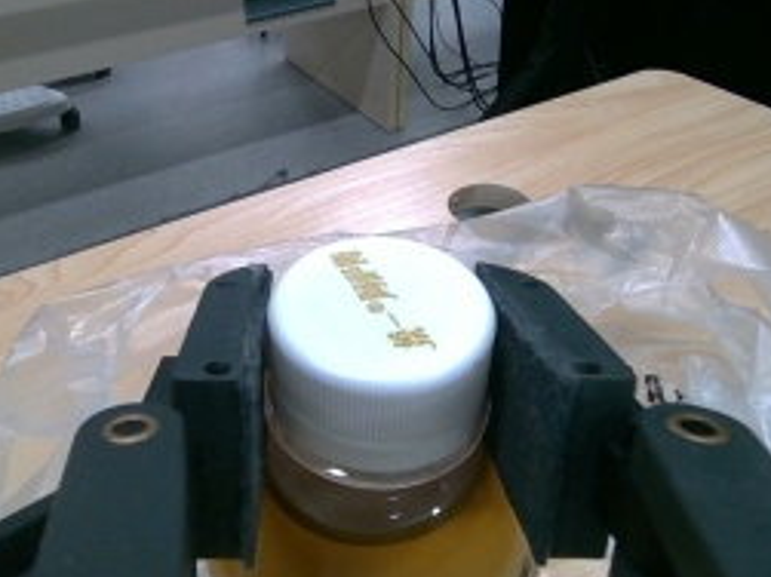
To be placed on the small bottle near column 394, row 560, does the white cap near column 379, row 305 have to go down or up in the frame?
down
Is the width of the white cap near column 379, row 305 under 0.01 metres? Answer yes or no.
no
